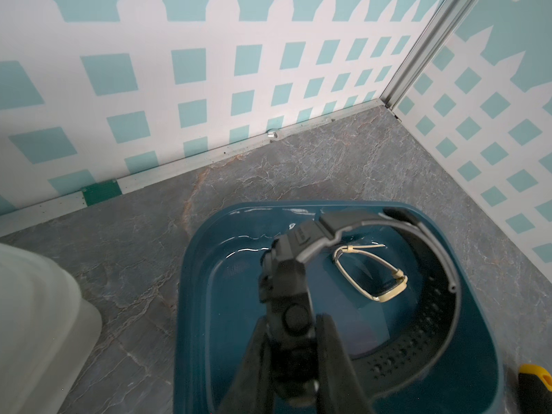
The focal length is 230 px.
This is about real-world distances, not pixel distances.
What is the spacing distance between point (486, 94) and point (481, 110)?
25mm

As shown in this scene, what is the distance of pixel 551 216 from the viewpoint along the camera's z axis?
35.8 centimetres

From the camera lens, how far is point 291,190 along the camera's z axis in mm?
287

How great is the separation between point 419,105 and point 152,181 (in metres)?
0.517

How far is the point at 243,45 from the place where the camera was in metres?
0.224

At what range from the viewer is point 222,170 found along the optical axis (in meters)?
0.277

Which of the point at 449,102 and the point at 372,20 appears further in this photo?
the point at 449,102

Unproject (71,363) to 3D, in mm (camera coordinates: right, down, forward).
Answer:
(-121, 87, 150)

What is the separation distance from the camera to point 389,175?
347 millimetres

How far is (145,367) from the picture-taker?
0.584 ft

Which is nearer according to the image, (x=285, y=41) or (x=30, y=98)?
(x=30, y=98)

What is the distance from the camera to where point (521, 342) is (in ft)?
0.874

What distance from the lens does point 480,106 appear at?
0.387 meters

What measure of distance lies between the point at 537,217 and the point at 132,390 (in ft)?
1.980

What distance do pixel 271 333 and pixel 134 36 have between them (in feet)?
0.688

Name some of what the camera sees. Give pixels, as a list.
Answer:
- perforated strap [439,322]

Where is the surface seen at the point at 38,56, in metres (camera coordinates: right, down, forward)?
(-0.150, -0.090, 0.156)

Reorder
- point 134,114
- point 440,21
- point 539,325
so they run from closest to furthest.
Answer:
point 134,114 < point 539,325 < point 440,21
